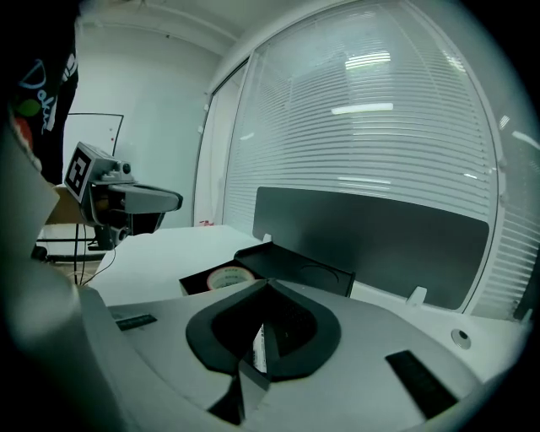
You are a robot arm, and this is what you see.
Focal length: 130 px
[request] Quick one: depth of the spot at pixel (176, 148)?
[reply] approximately 1.203 meters
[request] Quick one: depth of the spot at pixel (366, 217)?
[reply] approximately 0.284 meters
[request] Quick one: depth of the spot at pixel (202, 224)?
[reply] approximately 1.608 meters
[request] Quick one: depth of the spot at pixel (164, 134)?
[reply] approximately 1.070 meters
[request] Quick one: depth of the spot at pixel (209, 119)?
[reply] approximately 1.315 meters
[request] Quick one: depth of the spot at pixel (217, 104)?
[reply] approximately 1.238 meters
